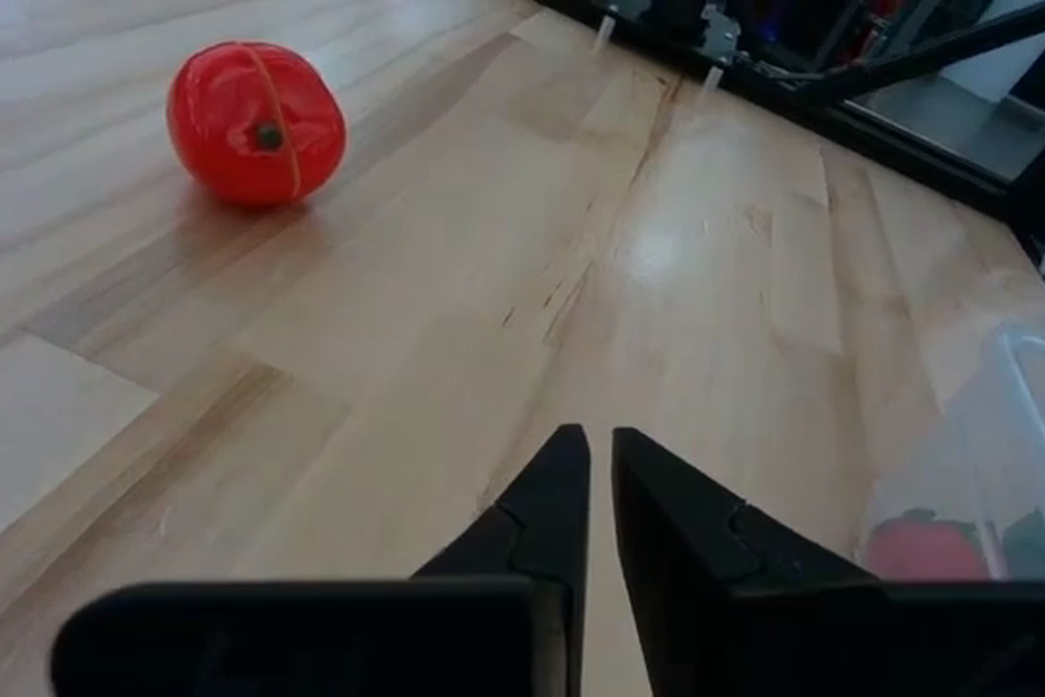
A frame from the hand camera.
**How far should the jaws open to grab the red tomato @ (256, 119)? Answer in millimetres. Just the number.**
59

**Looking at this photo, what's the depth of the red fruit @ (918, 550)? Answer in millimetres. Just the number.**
183

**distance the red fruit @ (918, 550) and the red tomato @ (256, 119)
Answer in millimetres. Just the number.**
251

